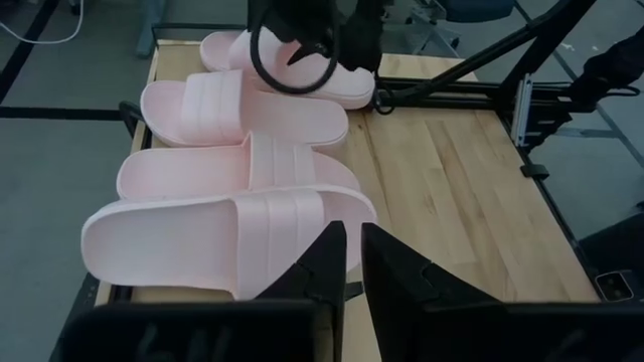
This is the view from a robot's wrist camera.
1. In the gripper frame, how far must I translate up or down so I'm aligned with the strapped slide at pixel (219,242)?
3.9 inches down
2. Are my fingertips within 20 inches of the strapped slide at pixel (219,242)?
Yes
